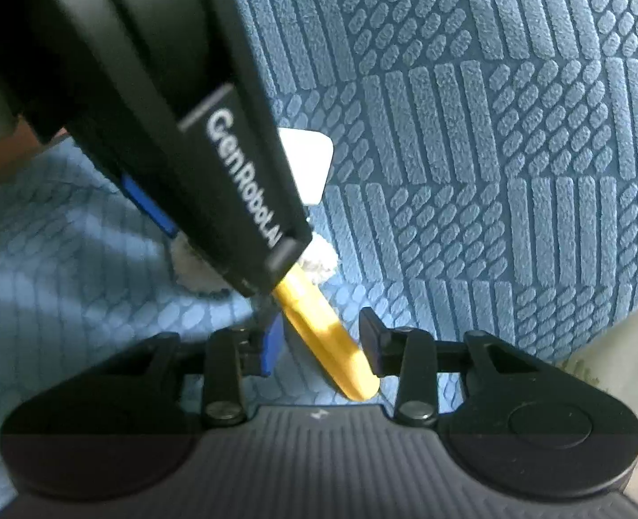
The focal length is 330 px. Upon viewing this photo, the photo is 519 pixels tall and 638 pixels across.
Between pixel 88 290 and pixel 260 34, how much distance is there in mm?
182

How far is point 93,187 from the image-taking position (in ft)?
0.512

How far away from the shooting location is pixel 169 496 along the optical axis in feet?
0.120

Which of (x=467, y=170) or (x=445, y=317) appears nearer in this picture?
(x=467, y=170)

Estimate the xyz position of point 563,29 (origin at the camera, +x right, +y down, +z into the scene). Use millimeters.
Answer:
(138, -126, 112)

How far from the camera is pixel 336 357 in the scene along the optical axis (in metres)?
0.141

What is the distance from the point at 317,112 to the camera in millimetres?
193

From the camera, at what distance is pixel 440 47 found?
15.0 centimetres

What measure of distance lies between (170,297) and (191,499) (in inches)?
5.00

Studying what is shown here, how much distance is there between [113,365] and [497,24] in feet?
0.739

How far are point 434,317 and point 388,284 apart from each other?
0.140 feet

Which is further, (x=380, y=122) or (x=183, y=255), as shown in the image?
(x=380, y=122)

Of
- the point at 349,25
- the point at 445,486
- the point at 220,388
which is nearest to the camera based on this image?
the point at 445,486

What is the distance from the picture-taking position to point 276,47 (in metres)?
0.177

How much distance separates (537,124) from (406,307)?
0.147 meters

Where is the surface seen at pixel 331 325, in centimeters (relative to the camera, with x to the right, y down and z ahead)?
(0.5, 2.9, 14.4)

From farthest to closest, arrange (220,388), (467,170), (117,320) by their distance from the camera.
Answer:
(467,170), (117,320), (220,388)

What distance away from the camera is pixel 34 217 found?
0.128 m

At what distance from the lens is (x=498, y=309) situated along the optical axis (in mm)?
215

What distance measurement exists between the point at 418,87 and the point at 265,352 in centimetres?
16.4

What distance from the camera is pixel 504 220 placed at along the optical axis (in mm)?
188

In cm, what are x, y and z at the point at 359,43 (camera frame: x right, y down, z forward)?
(2.4, -12.6, 16.4)

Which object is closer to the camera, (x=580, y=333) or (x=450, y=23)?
(x=450, y=23)
